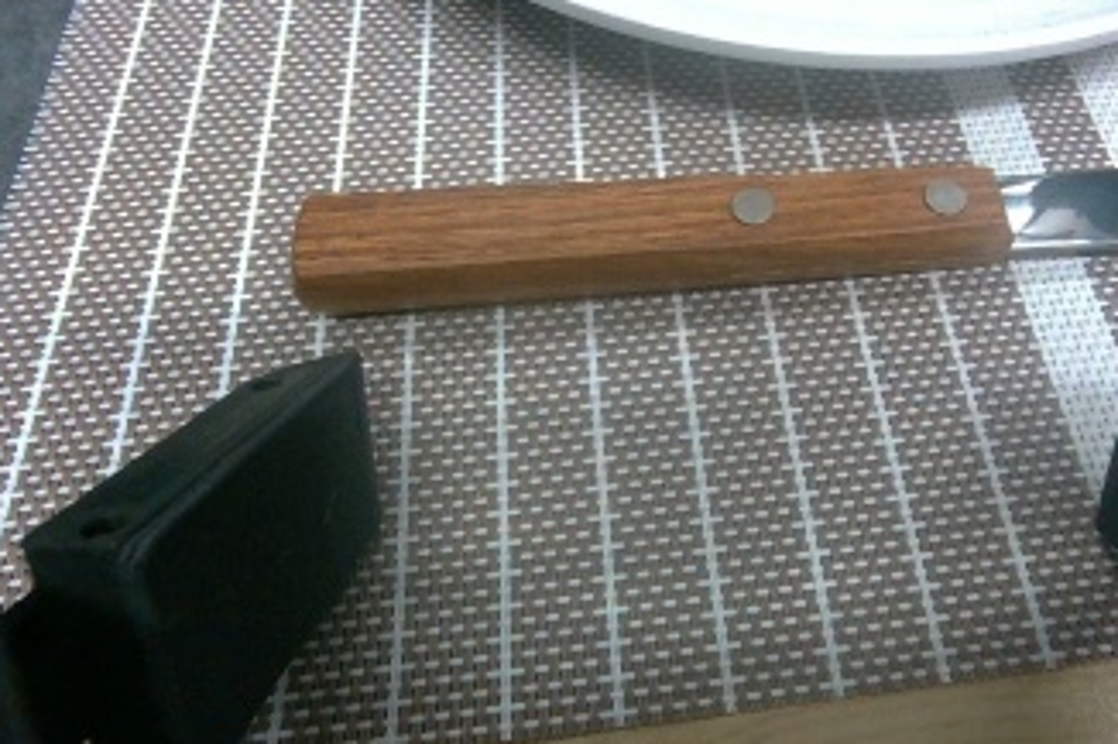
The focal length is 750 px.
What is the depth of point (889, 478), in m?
0.10
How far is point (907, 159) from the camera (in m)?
0.12
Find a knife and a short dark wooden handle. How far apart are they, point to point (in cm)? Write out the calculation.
Knife: at (529, 241), depth ≈ 9.8 cm
Short dark wooden handle: at (485, 245), depth ≈ 9.8 cm
Gap in the image plane ≈ 0.6 cm
Depth gap = 9.8 - 9.8 = 0.0 cm
Straight-line distance = √(gap in the image plane² + depth gap²) = √(0.6² + 0.0²) = 0.6 cm
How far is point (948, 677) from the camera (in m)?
0.09
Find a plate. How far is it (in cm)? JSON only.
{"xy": [848, 8], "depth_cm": 12.7}
